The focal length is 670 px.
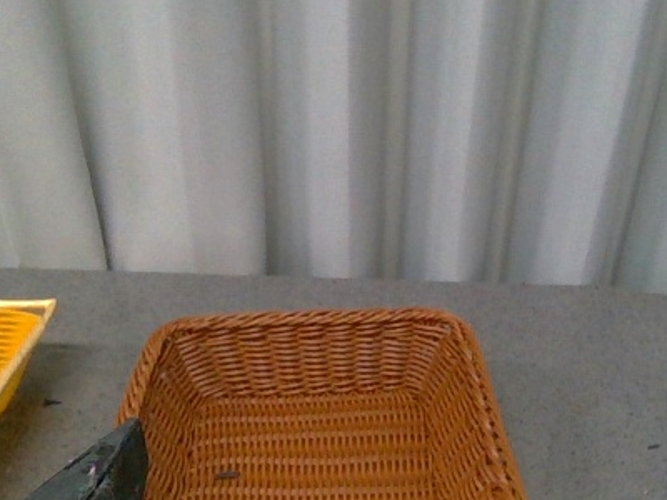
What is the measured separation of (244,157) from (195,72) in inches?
3.60

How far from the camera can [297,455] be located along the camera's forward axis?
458mm

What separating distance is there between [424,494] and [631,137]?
41.8cm

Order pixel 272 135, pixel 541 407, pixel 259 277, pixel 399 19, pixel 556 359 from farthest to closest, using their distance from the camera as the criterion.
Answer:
pixel 259 277 > pixel 272 135 > pixel 399 19 > pixel 556 359 > pixel 541 407

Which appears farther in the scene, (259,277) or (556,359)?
(259,277)

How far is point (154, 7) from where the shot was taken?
23.13 inches

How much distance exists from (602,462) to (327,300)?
0.31m

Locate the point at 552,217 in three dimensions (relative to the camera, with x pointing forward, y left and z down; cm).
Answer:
(68.6, -22.8, -3.3)

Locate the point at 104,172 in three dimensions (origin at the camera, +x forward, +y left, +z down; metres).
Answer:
(0.684, 0.232, -0.078)

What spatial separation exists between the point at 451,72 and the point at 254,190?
0.22 meters

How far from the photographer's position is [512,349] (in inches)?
23.40

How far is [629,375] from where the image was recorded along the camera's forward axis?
0.56 meters

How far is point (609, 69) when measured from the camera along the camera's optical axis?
1.984 ft

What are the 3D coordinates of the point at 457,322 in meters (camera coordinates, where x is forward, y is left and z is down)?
(0.498, -0.094, 0.055)

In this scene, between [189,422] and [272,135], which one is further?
[272,135]

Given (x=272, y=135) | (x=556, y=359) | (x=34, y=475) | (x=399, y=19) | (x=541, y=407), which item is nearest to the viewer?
(x=34, y=475)

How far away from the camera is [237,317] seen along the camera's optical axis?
20.25 inches

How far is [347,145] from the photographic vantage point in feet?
2.12

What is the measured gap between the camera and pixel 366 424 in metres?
0.49

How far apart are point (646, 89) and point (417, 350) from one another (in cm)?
34.8

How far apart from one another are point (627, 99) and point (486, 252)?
20.9 centimetres

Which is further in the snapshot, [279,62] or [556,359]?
[279,62]

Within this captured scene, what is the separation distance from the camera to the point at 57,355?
0.59 metres
